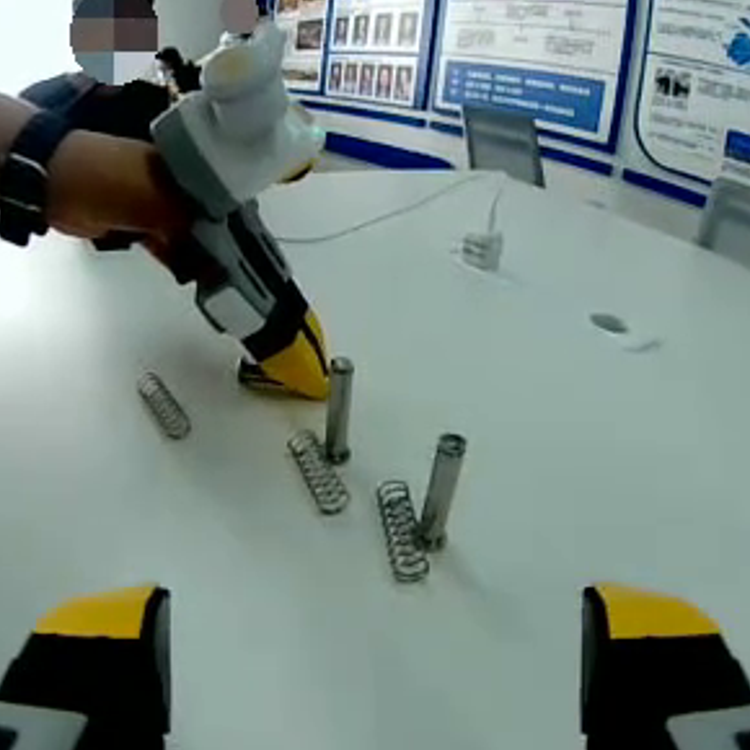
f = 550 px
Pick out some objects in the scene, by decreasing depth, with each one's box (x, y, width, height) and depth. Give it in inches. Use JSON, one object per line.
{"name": "gray office chair", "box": [463, 106, 83, 83], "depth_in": 81.8}
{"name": "white power adapter", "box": [460, 189, 44, 83], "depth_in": 22.6}
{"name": "metal spring", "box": [137, 372, 54, 68], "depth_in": 11.4}
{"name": "metal cylindrical pin", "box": [323, 357, 31, 106], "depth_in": 10.1}
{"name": "metal spring", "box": [287, 429, 62, 86], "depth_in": 10.0}
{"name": "metal spring", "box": [378, 481, 51, 103], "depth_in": 9.7}
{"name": "metal cylindrical pin", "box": [419, 432, 49, 119], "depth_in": 8.3}

